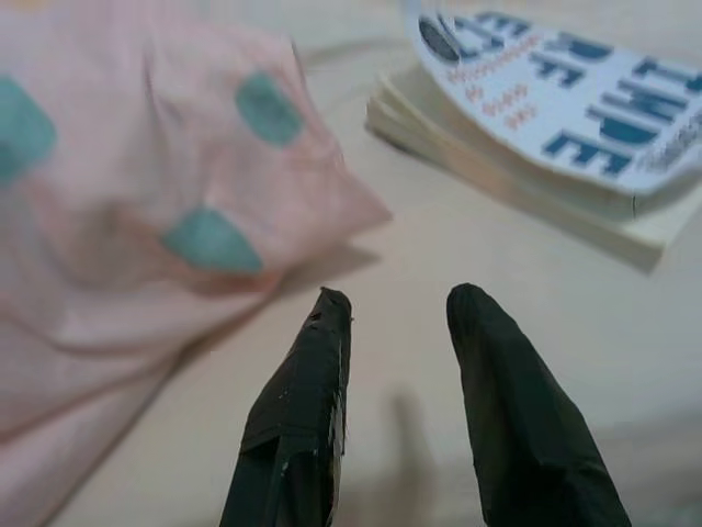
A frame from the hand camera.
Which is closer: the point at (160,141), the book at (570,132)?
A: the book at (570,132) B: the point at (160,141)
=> B
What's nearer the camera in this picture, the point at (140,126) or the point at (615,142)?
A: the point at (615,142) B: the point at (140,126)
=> B
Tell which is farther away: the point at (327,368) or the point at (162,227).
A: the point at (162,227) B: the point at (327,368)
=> A
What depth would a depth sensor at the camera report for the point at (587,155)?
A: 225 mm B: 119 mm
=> A
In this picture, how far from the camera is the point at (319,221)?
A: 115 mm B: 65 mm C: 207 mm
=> C
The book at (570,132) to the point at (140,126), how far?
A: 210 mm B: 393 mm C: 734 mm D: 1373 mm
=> A
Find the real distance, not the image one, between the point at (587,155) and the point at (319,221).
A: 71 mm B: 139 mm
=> B
